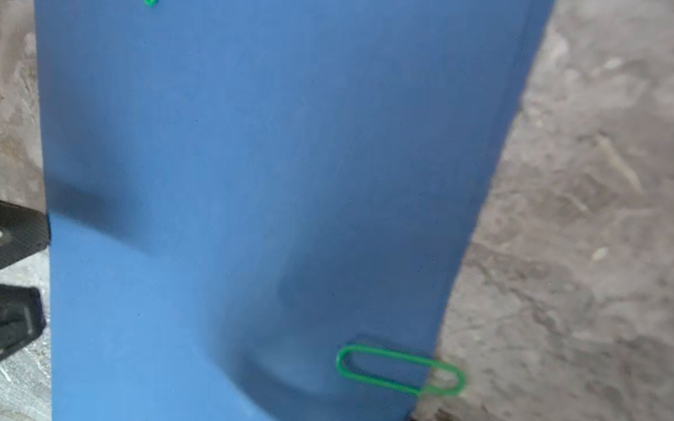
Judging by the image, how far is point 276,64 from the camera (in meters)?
0.093

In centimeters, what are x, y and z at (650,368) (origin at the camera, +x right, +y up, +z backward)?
(5.6, -2.7, -7.9)

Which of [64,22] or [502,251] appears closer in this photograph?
[502,251]

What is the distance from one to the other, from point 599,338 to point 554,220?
2.3cm

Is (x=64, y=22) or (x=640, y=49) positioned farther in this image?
(x=64, y=22)

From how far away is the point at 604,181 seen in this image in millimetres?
76

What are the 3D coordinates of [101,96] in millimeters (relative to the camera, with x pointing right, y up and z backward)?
(-77, 35, -117)

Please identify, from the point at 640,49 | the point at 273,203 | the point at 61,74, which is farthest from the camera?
the point at 61,74

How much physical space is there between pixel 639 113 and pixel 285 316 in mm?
83

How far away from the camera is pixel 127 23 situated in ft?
0.354

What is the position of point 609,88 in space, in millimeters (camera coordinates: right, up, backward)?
(45, 19, -74)

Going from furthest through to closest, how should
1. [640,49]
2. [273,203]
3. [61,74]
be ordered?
[61,74]
[273,203]
[640,49]

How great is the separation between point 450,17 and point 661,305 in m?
0.061

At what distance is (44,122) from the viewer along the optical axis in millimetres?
131

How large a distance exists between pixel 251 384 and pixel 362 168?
2.78 inches

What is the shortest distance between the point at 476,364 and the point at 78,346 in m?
0.153

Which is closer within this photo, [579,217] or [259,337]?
[579,217]

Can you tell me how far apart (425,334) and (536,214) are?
1.32 inches

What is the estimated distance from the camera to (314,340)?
0.338ft

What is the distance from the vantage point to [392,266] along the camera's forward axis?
92 millimetres

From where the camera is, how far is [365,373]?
9.9 cm

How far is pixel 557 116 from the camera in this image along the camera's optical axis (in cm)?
7.7

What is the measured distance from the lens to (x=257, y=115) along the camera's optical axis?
0.097m
